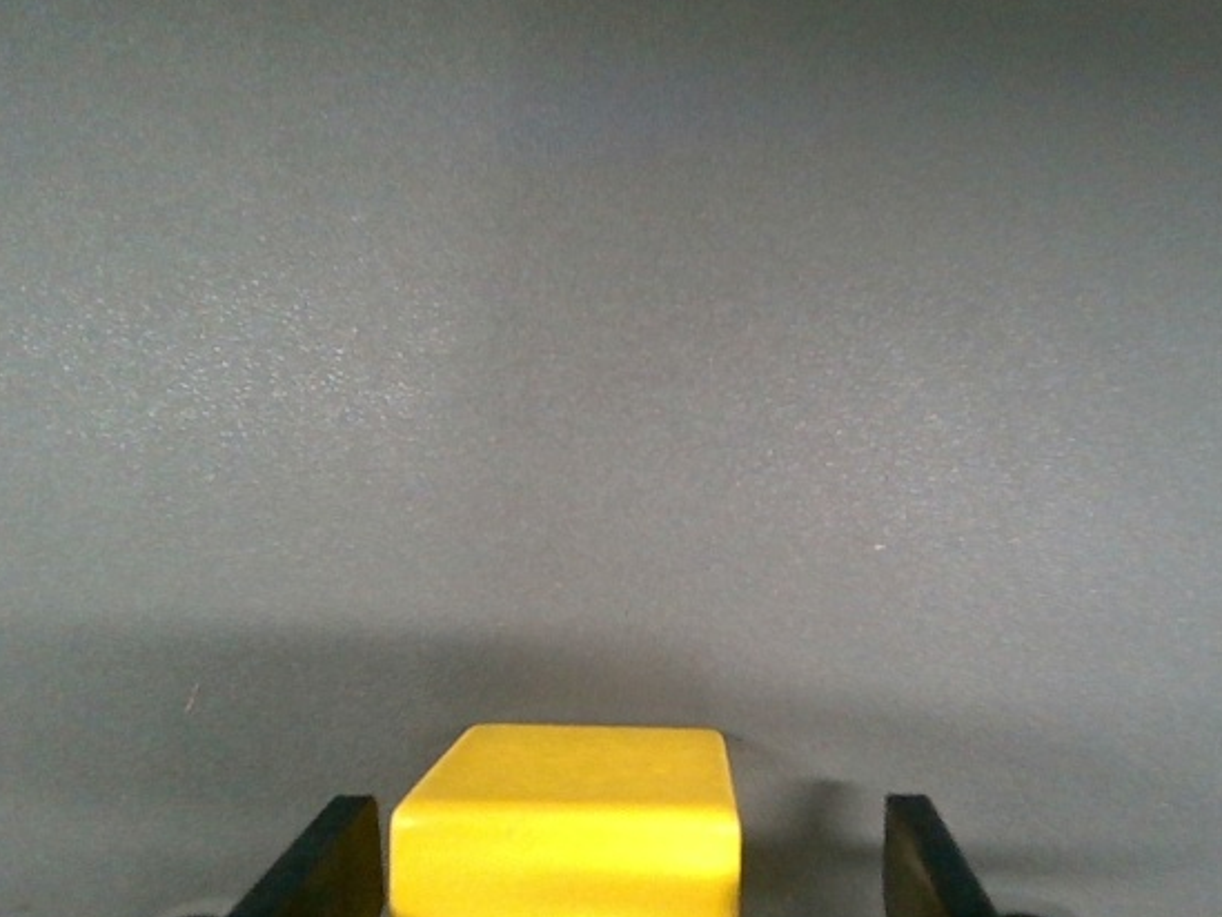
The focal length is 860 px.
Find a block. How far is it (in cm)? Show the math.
Location: (564, 858)
Endpoints: (390, 888), (737, 888)
Size in pixels = 737 - 390 = 347 px
Physical size ≈ 4.8 cm
Depth = focal length · physical size / size in pixels = 860 · 4.8 / 347 = 11.9 cm
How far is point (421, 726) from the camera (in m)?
0.171
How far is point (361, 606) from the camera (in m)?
0.172
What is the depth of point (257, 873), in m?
0.170
